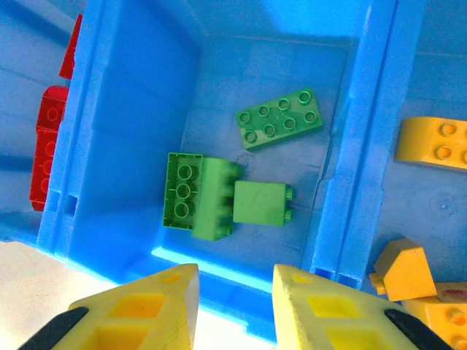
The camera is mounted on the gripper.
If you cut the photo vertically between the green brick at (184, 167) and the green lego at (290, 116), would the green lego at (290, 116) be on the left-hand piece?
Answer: no
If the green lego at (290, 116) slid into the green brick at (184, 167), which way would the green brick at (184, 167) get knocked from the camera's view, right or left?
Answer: left
